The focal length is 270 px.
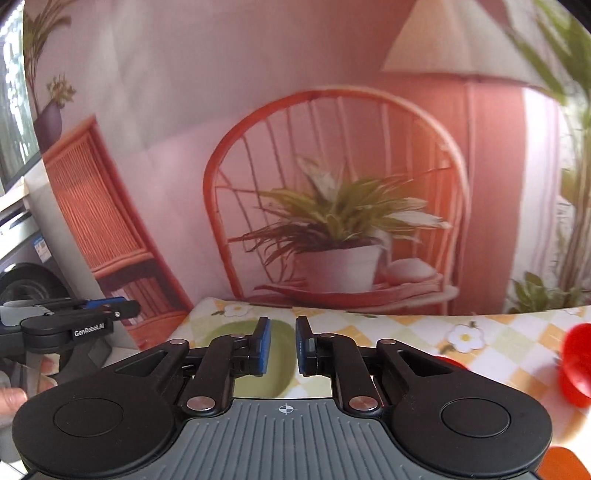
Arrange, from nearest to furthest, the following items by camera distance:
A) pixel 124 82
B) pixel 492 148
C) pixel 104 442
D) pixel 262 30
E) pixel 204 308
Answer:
pixel 104 442
pixel 262 30
pixel 492 148
pixel 124 82
pixel 204 308

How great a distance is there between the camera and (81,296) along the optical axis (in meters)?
1.07

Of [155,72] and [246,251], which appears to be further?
[246,251]

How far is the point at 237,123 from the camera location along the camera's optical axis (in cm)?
34.0

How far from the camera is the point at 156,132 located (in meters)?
0.36

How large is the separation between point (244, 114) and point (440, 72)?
0.27m

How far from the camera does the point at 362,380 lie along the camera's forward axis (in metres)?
0.07

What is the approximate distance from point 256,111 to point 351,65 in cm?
13.7

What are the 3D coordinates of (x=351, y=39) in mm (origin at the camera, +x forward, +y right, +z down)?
(253, 85, -268)

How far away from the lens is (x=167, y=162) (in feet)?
1.27

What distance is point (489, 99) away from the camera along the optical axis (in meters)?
0.25

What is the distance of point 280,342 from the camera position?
372 mm

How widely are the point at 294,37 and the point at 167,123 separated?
217 mm

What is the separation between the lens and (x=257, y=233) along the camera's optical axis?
17.73 inches

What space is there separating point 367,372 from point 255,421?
35 mm

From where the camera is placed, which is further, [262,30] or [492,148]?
[492,148]

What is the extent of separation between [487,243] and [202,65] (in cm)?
51.9

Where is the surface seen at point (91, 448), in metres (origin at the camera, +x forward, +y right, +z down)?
(0.034, -0.037, 0.037)

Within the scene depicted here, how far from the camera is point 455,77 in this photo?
0.817 ft

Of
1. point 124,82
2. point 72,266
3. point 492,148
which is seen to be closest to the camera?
point 492,148

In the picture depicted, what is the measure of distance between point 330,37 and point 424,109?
15.2 centimetres

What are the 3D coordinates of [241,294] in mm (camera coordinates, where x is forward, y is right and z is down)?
(550, -83, 74)

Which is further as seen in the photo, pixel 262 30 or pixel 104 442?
pixel 262 30
